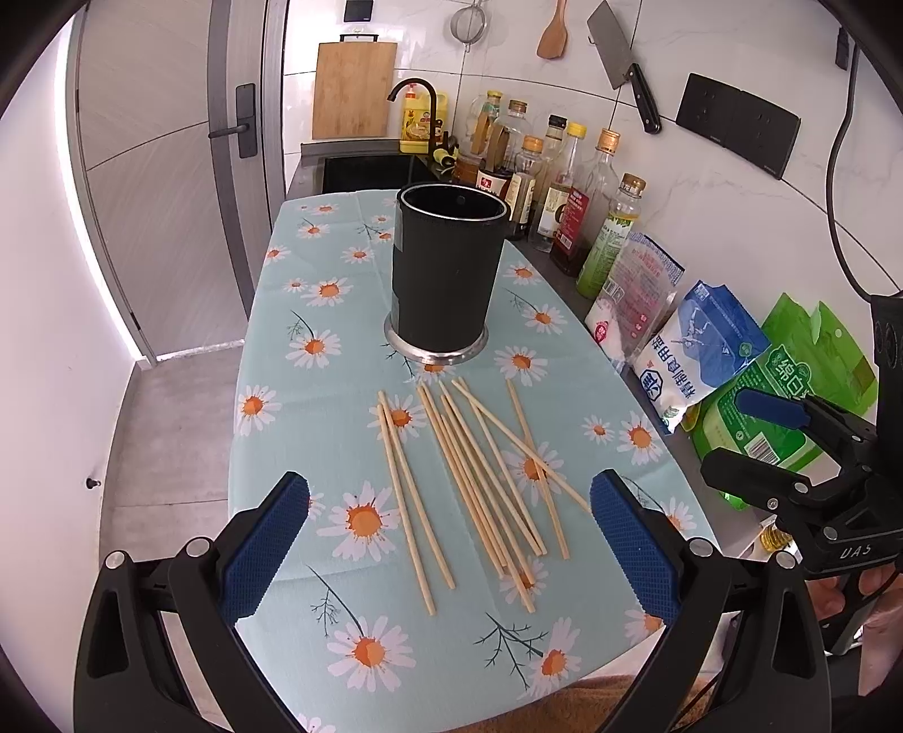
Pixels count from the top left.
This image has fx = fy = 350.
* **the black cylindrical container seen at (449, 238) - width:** 9.8 cm
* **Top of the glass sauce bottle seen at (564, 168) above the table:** 23.5 cm
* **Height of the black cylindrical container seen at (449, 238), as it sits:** 16.0 cm
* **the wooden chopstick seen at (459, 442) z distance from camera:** 31.2 cm
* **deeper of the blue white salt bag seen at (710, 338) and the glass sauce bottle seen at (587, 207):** the glass sauce bottle
